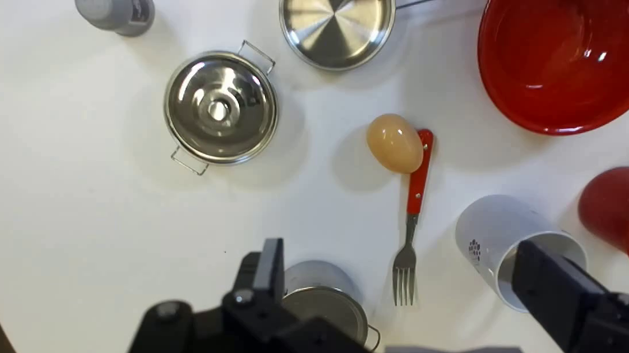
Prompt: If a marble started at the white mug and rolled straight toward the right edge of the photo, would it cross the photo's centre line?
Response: no

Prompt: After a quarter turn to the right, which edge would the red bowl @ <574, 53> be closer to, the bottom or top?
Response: bottom

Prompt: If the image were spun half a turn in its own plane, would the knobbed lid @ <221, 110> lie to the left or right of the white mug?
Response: right

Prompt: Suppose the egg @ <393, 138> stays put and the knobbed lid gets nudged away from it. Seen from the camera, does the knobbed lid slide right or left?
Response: left

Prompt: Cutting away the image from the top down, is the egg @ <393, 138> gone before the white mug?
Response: yes

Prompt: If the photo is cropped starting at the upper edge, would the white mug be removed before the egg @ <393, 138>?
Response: no

